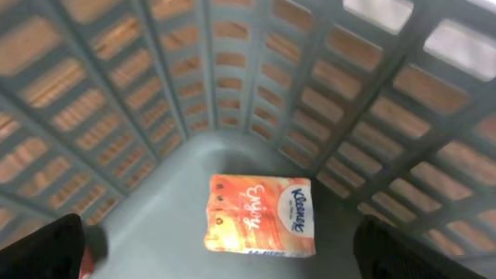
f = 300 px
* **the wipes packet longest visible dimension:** 74 mm.
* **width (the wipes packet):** 52 mm.
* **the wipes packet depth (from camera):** 213 mm.
